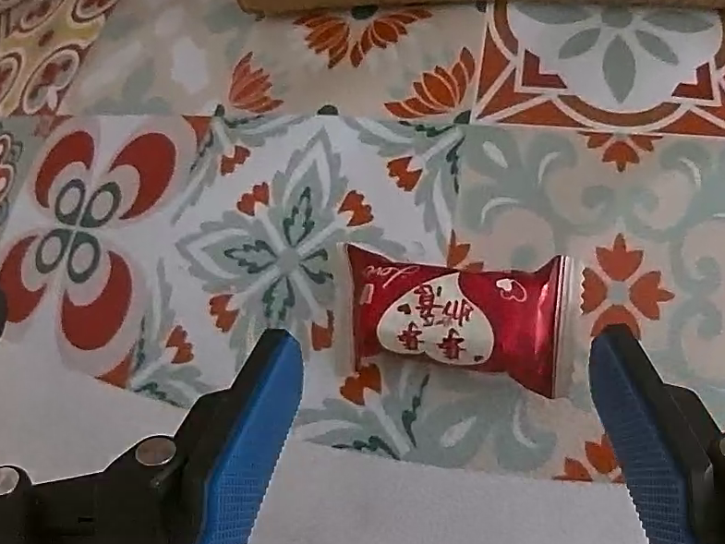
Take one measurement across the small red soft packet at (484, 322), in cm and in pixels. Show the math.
True size ≈ 4.9 cm
Opposite edges: (353, 315), (560, 327)
Size in pixels = √((560 − 353)² + (327 − 315)²) = 207 px
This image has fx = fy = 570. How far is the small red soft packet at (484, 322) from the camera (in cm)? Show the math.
Distance from the camera = focal length × true size / size in pixels = 570 × 4.9 / 207 = 13.5 cm
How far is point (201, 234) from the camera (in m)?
0.17
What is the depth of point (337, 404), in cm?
13.9
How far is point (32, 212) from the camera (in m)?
0.19
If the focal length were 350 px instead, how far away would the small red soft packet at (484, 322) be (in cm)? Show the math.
Distance from the camera = focal length × true size / size in pixels = 350 × 4.9 / 207 = 8.3 cm
